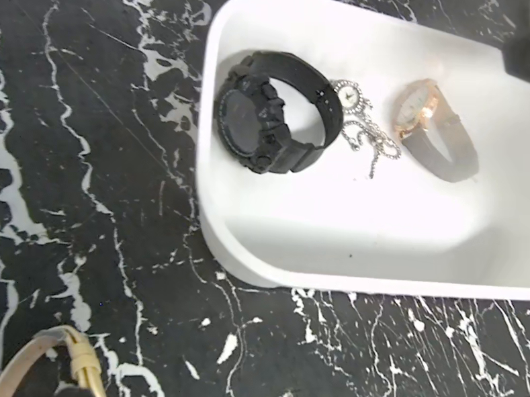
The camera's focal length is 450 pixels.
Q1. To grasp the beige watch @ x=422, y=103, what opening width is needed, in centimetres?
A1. around 4.3 cm

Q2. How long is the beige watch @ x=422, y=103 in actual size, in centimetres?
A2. around 7.5 cm

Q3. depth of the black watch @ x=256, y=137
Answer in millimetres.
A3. around 250 mm

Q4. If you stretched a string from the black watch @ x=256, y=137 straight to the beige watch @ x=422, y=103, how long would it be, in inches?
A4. around 5.3 in

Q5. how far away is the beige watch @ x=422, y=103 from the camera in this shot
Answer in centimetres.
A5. around 32.2 cm

